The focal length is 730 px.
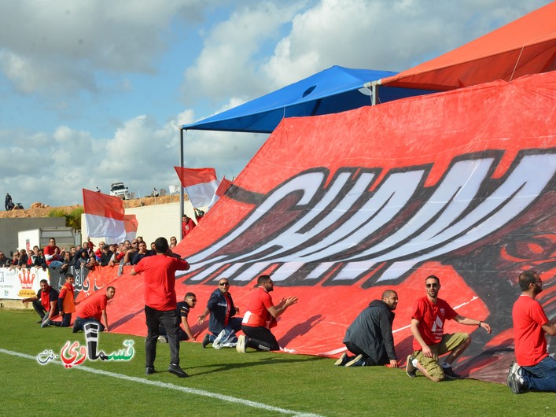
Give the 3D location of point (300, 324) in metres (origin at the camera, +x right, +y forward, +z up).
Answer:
(0.42, 13.53, -2.16)

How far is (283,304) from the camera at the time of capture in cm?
1274

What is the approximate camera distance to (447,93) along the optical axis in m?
17.7

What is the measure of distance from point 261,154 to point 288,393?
49.2 feet

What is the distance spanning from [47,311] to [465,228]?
1161 cm

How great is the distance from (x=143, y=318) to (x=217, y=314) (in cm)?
359

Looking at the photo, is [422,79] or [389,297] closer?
[389,297]

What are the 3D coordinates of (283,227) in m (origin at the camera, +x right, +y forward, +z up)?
(0.15, 19.13, -0.51)

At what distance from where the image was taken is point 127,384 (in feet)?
30.9

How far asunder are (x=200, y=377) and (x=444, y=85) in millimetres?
14354

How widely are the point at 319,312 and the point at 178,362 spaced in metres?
4.01

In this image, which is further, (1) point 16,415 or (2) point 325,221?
(2) point 325,221

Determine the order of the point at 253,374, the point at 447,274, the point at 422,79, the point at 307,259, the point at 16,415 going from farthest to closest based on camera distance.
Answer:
the point at 422,79 → the point at 307,259 → the point at 447,274 → the point at 253,374 → the point at 16,415

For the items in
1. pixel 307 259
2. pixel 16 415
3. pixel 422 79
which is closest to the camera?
pixel 16 415

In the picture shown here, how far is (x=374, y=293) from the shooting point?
13076 mm

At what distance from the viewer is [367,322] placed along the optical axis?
35.9ft

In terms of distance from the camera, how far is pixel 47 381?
9784mm

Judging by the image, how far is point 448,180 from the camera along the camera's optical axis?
52.1ft

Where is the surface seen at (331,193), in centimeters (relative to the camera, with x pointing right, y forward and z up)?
(140, 1909, 40)

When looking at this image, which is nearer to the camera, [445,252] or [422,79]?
[445,252]

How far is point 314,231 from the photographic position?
1796 cm

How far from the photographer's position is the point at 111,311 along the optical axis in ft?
60.1

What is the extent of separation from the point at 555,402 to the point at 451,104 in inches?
423
